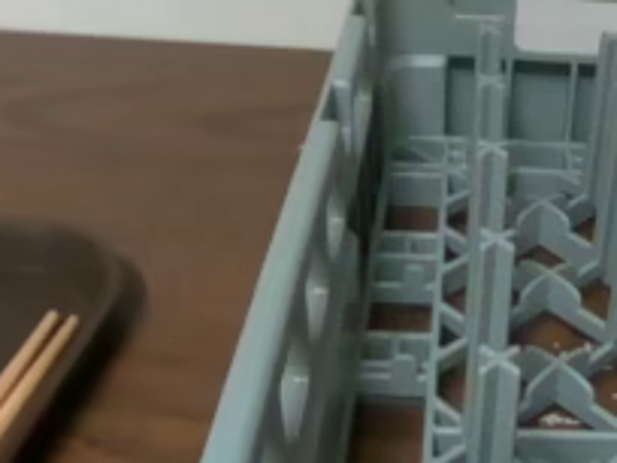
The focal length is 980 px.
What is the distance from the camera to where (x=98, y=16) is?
2.094ft

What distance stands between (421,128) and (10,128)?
0.700 ft

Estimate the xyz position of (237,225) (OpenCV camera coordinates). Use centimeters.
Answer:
(-2.9, -0.3, 45.3)

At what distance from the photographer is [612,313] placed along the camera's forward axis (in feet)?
1.148

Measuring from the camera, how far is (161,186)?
484 mm

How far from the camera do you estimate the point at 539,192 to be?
1.458ft

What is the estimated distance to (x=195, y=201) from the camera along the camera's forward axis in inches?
18.59

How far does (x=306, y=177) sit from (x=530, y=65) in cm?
21.4

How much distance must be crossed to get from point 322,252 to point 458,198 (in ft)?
0.550

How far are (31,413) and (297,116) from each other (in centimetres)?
24.2

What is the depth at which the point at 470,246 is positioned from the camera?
38.8 cm

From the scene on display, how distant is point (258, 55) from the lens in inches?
24.02

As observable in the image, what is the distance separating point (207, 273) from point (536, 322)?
0.139m

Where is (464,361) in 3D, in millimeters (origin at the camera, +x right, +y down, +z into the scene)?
(56, 47, 350)

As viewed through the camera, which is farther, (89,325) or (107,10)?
(107,10)

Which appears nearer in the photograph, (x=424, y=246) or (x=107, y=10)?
(x=424, y=246)

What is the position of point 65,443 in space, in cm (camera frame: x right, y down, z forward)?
(-7.6, 6.9, 34.5)

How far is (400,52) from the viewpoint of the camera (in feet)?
1.473

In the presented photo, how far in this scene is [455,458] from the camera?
0.306m

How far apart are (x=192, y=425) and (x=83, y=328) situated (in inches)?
2.52
